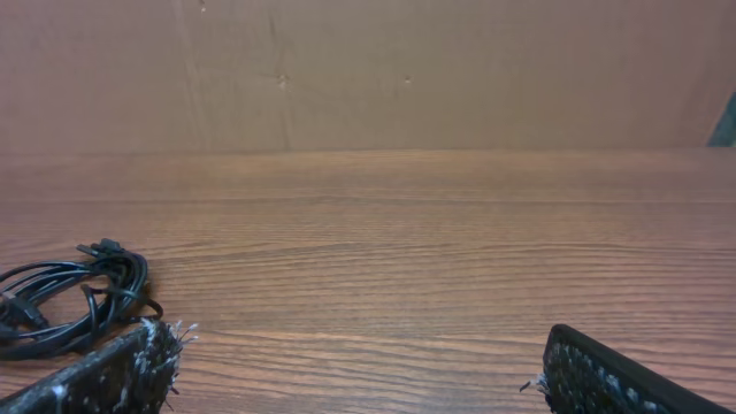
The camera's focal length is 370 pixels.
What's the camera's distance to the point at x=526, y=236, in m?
0.400m
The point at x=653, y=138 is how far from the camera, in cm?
58.1cm
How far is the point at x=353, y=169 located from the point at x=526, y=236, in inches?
10.3in
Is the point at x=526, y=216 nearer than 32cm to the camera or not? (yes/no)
no
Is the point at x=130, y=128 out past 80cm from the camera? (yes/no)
no
